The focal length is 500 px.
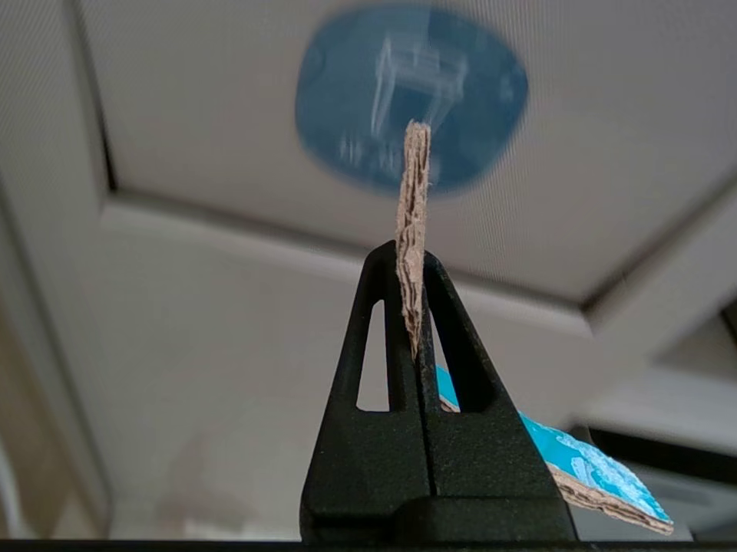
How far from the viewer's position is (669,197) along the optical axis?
26.0 centimetres

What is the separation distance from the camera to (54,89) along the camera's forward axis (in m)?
0.21

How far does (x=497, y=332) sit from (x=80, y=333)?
11.45 inches

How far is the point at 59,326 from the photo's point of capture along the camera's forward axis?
344 millimetres

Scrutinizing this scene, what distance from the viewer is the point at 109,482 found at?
605 millimetres

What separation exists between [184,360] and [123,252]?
0.395 ft

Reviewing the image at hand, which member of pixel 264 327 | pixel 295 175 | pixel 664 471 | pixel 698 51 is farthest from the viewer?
pixel 664 471

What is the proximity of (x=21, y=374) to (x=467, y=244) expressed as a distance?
0.31 meters

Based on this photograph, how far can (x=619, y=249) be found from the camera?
0.958ft

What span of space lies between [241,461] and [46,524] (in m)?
0.23

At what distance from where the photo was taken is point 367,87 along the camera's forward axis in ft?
0.72

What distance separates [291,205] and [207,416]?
0.851ft

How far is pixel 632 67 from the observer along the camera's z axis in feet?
0.68

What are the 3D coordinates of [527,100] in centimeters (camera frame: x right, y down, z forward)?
(7.0, -7.7, 22.3)

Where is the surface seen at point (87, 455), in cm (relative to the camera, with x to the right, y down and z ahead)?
(-29.4, 18.8, 51.5)

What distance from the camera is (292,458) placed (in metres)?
0.52

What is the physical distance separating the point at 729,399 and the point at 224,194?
0.47m

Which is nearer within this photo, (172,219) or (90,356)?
(172,219)

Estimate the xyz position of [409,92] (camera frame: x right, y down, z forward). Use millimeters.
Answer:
(17, -81, 221)

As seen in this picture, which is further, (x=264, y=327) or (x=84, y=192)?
(x=264, y=327)

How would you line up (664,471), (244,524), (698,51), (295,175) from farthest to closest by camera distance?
(244,524) → (664,471) → (295,175) → (698,51)

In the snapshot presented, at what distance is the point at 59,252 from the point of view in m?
0.29

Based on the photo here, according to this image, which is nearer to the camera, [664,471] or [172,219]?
[172,219]
